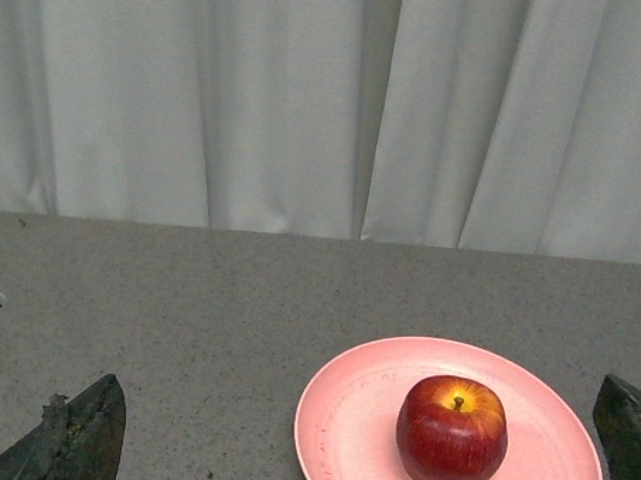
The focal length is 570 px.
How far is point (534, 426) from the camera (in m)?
0.463
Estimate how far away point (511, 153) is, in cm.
65.1
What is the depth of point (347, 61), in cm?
61.9
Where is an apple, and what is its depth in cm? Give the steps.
Location: (452, 424)
Endpoints: (398, 415), (504, 454)
Apparent size = sqrt((504 - 398)**2 + (454 - 415)**2) = 113 px
True size ~ 7.5 cm
Distance from the camera = focal length * true size / apparent size = 570 * 7.5 / 113 = 37.8 cm
